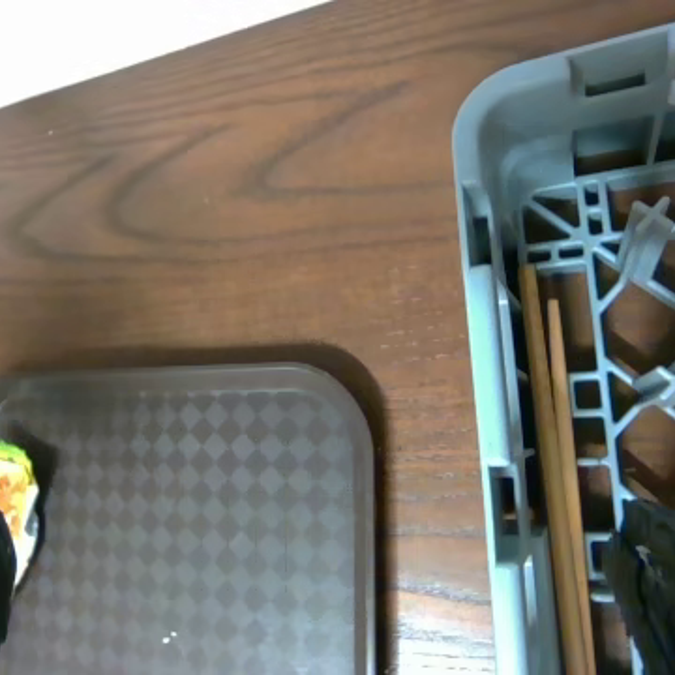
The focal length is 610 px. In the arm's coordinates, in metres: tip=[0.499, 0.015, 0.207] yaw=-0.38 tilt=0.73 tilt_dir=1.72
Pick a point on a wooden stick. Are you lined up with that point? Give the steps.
Wooden stick: at (535, 329)
Spot straight below the gripper: (488, 486)
Gap right in the image ~ 0.026 m
Gap up in the image ~ 0.070 m
Image right, in the arm's axes = (cos(yaw), sin(yaw)) = (cos(-0.38), sin(-0.38)) = (0.929, -0.371)
Image up, in the arm's axes = (-sin(yaw), cos(yaw)) = (0.371, 0.929)
Move = gap right * image right + gap up * image up = 0.026 * (0.929, -0.371) + 0.070 * (0.371, 0.929) = (0.050, 0.055) m
New position = tip + move = (0.499, 0.015) + (0.050, 0.055) = (0.549, 0.070) m
Length of the move = sqrt(0.050**2 + 0.055**2) = 0.074 m
Lined up (within 0.02 m)? 0.074 >= 0.02, so no
